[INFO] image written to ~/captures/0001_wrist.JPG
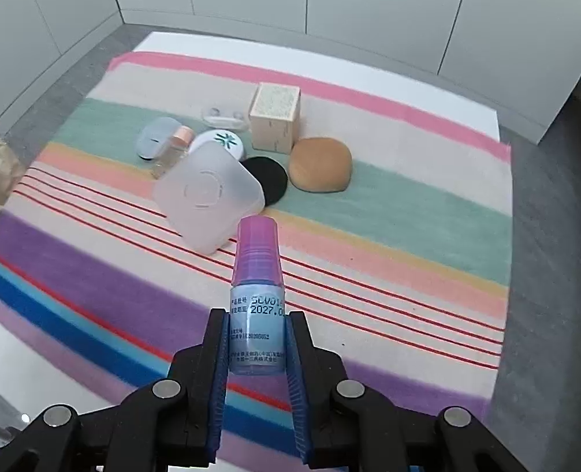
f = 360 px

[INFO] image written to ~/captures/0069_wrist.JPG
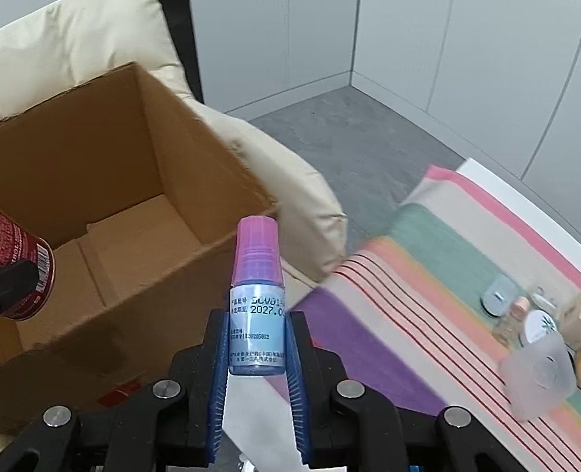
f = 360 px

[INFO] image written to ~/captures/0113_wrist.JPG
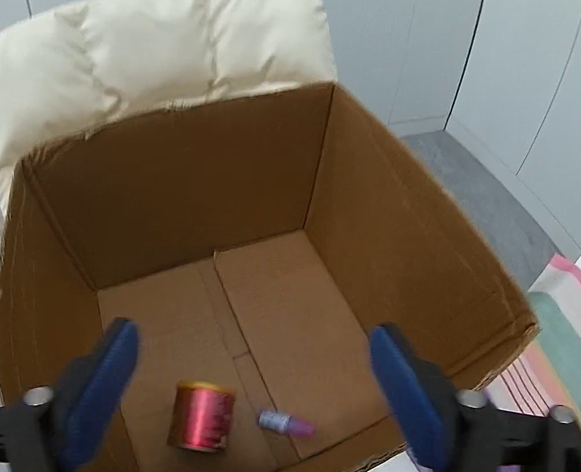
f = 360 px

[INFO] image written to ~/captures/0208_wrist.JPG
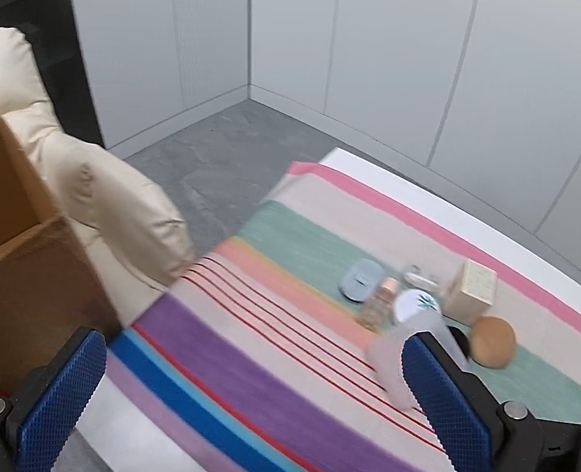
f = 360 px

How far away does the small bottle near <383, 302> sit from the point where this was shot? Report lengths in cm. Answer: Roughly 35.9 centimetres from the viewpoint.
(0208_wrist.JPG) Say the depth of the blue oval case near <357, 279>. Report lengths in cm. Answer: About 38.9 centimetres from the camera.
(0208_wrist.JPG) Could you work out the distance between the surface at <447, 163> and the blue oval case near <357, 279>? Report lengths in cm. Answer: Somewhere around 93.4 centimetres.
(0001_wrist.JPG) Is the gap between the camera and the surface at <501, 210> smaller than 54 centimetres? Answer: Yes
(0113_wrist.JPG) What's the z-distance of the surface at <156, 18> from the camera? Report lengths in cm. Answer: The depth is 36.7 centimetres.
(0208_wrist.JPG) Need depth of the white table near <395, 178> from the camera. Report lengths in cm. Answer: The white table near <395, 178> sits about 53.2 centimetres away.
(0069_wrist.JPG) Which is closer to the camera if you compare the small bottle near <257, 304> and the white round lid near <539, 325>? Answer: The small bottle, by the look of it.
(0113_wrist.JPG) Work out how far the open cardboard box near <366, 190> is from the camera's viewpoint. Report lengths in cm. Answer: Looks like 32.5 centimetres.
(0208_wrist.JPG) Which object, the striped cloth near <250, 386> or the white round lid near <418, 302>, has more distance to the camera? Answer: The white round lid is the farther one.
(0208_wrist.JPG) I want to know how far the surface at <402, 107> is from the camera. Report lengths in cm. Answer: The camera is 113.1 centimetres from the surface at <402, 107>.
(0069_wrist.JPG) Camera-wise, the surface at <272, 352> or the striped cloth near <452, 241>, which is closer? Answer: It looks like the surface at <272, 352> is nearer.
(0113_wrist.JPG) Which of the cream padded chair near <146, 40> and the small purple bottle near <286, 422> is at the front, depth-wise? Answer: The closer one is the small purple bottle.
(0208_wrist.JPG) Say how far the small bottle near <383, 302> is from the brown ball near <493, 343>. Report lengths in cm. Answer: It comes to 14.3 centimetres.
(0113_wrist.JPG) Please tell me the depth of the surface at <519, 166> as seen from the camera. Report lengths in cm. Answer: I'd estimate 116.9 centimetres.
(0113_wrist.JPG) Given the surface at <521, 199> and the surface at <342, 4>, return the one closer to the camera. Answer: The surface at <342, 4>, by the look of it.
